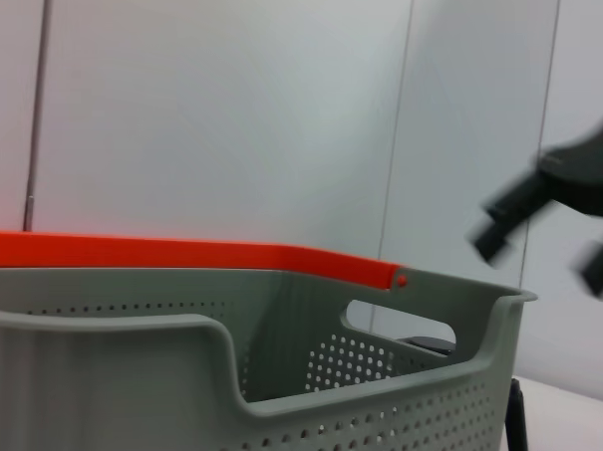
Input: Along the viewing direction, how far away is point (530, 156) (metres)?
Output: 0.947 metres
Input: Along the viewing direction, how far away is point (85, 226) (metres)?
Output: 0.453 metres
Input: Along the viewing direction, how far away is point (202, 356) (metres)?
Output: 0.214 metres
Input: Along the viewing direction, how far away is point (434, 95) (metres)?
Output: 0.747 metres
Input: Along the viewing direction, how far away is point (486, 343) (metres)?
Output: 0.356 metres
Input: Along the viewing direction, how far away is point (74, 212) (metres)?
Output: 0.446 metres
